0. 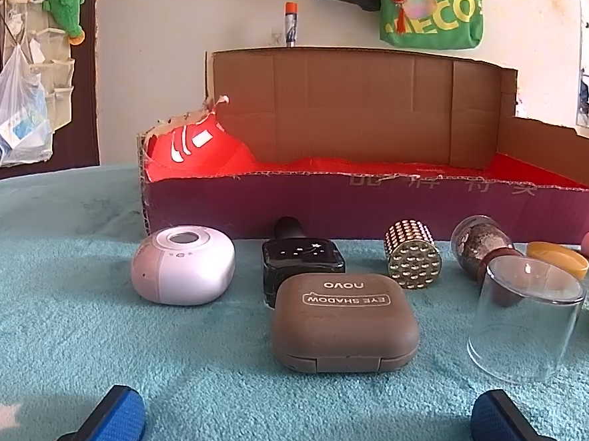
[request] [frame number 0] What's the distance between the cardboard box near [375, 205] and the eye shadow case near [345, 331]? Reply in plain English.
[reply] Taking depth into account, the cardboard box near [375, 205] and the eye shadow case near [345, 331] are 12.1 centimetres apart.
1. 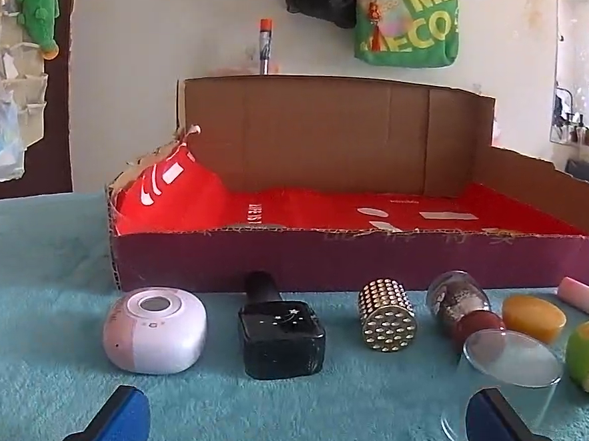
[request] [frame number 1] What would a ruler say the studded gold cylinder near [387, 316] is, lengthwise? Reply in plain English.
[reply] The longest side of the studded gold cylinder near [387, 316] is approximately 3.7 centimetres.
